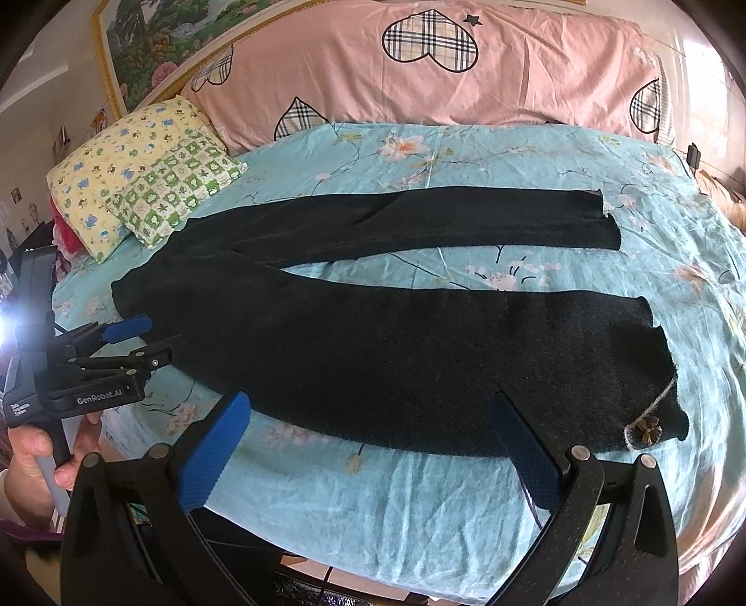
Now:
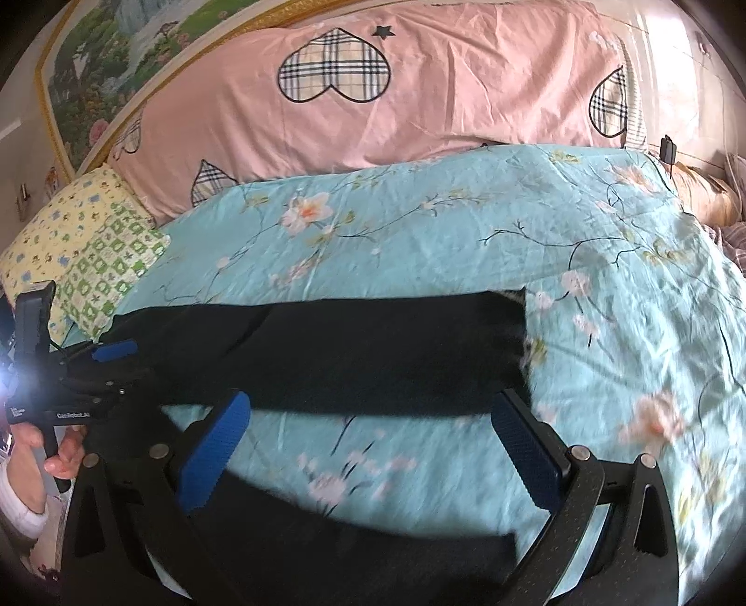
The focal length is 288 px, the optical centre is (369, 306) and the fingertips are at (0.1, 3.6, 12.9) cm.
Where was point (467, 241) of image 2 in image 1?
[550, 172]
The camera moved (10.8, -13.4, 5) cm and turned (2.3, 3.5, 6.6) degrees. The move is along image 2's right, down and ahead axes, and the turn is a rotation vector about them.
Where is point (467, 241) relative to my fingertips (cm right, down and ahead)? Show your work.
Match in image 1: (550, 172)
Lens distortion: too large to triangulate
Depth by eye: about 28.4 cm
Right of the camera: about 10.3 cm
Down from the camera: about -6.8 cm
Offset = (right, down, depth) - fingertips = (10.3, -6.8, 28.4) - (0.1, 3.6, 12.9) = (10.2, -10.4, 15.5) cm
Between the fingers? no
